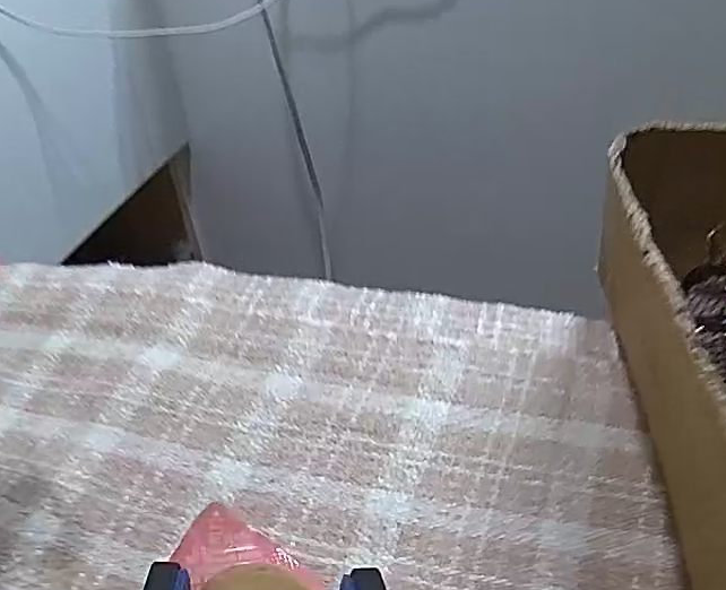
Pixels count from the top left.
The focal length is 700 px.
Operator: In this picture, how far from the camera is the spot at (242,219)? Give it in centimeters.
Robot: Its depth is about 75.9 cm.
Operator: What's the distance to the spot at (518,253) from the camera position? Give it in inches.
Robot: Roughly 26.5 in.
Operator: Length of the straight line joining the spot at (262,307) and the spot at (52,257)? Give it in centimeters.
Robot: They're about 35.7 cm apart.
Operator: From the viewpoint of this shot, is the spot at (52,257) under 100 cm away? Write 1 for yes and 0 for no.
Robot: 1
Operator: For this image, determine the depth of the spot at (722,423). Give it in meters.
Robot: 0.121 m, roughly.
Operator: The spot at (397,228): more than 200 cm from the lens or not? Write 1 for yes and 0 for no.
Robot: 0
